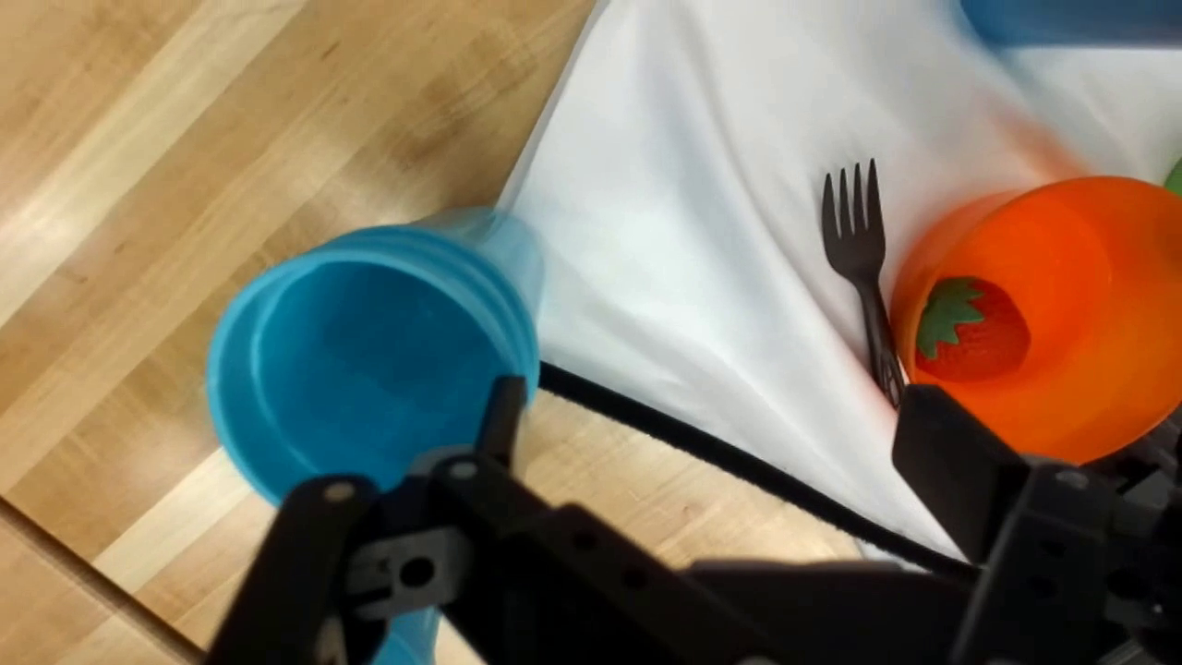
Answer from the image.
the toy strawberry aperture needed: 4.7 cm
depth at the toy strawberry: 27.1 cm
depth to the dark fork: 29.5 cm
